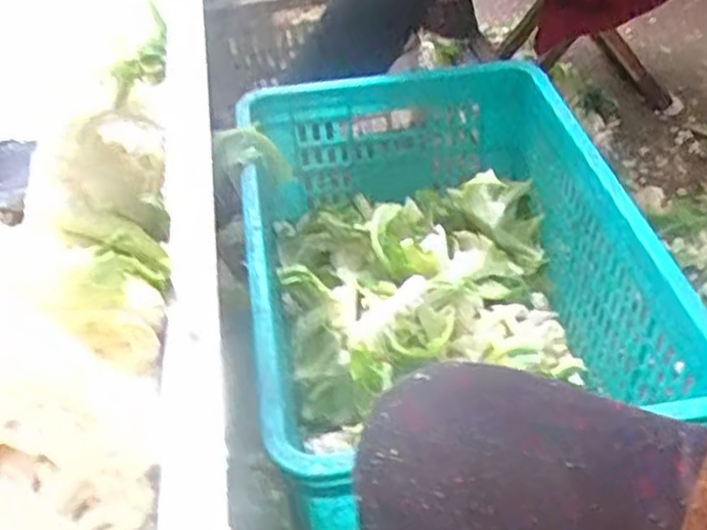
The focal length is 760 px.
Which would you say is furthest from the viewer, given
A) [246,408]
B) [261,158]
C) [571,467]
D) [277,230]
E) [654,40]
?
[654,40]

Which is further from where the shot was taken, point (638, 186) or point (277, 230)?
point (638, 186)

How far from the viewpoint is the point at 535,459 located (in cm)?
34.1

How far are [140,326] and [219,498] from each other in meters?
0.105

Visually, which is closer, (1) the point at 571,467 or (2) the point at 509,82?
(1) the point at 571,467

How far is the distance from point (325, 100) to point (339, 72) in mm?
265

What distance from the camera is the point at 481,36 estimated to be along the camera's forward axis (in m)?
1.490

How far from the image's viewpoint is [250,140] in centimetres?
78.4

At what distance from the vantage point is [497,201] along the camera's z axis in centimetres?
91.9

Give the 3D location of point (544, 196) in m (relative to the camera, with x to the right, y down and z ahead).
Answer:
(0.226, -0.080, 0.896)

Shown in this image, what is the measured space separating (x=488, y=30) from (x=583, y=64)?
23.3 cm

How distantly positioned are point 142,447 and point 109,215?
0.135 meters

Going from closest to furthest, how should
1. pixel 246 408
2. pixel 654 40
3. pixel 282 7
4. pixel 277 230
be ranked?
pixel 246 408 → pixel 277 230 → pixel 282 7 → pixel 654 40

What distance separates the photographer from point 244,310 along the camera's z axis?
0.969m

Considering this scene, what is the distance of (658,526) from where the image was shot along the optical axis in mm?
332

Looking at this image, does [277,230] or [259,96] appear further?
[277,230]

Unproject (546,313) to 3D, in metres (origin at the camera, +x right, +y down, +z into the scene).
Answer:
(0.225, 0.057, 0.878)

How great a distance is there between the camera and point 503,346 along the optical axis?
0.812 meters

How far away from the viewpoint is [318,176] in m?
0.963

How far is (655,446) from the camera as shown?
0.359 m

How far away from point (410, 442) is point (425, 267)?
0.486 metres

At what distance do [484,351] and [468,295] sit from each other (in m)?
0.071

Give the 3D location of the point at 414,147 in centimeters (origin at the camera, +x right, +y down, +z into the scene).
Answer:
(7.6, -14.4, 94.4)
